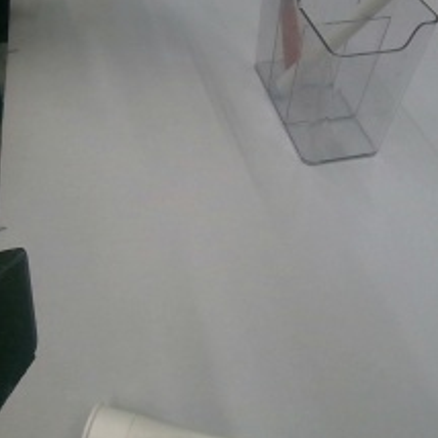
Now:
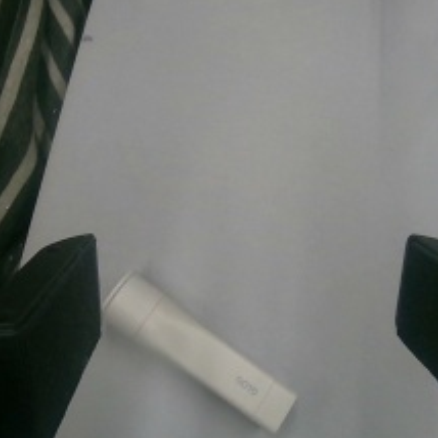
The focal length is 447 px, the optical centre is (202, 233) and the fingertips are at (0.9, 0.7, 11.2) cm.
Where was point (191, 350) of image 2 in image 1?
out of view
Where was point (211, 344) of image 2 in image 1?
out of view
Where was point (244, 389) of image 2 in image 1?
out of view
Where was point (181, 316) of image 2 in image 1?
[158, 426]
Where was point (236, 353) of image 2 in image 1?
out of view
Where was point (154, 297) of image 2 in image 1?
[127, 419]
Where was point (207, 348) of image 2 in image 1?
out of view
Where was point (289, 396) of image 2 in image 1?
out of view
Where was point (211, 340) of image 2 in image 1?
[195, 437]
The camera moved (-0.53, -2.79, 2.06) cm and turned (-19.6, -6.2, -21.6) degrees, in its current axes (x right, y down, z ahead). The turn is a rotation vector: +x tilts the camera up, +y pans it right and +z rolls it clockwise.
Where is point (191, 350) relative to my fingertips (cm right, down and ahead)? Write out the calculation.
Match in image 1: out of view, so can't triangulate
Depth by eye: about 18.2 cm
Right of the camera = (x - centre x) * depth / focal length = (191 - 202) * 18.2 / 447 = -0.4 cm
Down from the camera = (y - centre y) * depth / focal length = (350 - 233) * 18.2 / 447 = 4.8 cm
From the fingertips = (right, down, depth) - fingertips = (-0.4, 4.8, 18.2) - (0.9, 0.7, 11.2) = (-1.3, 4.1, 7.0) cm
Between the fingers? no
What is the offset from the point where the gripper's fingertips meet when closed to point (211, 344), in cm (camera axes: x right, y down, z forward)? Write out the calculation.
Match in image 1: out of view, so can't triangulate
Depth by eye: about 18.4 cm
Right of the camera = (x - centre x) * depth / focal length = (211 - 202) * 18.4 / 447 = 0.4 cm
Down from the camera = (y - centre y) * depth / focal length = (344 - 233) * 18.4 / 447 = 4.6 cm
From the fingertips = (right, down, depth) - fingertips = (0.4, 4.6, 18.4) - (0.9, 0.7, 11.2) = (-0.5, 3.9, 7.2) cm
Between the fingers? no
